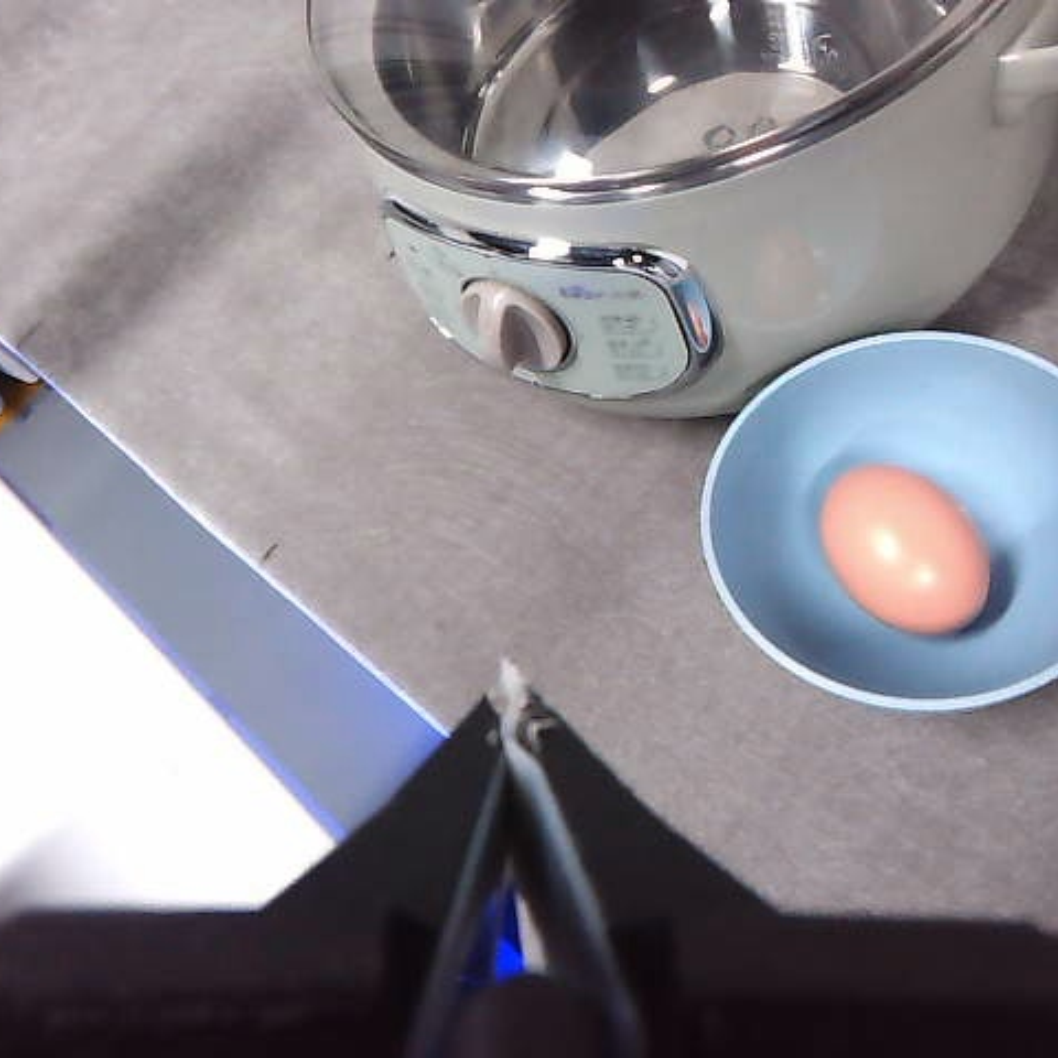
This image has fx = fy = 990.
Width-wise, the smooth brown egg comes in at 6 centimetres.
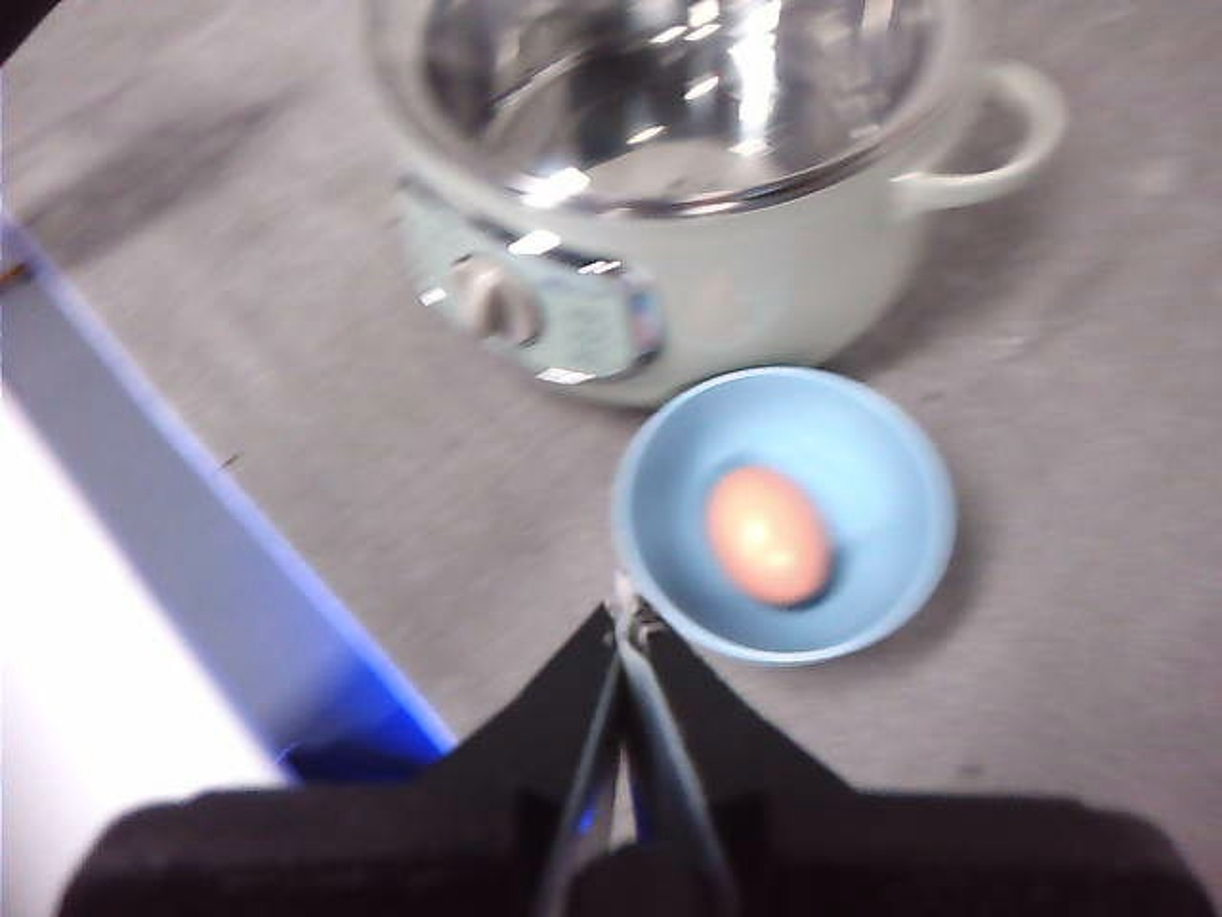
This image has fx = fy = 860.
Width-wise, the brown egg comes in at 4 centimetres.
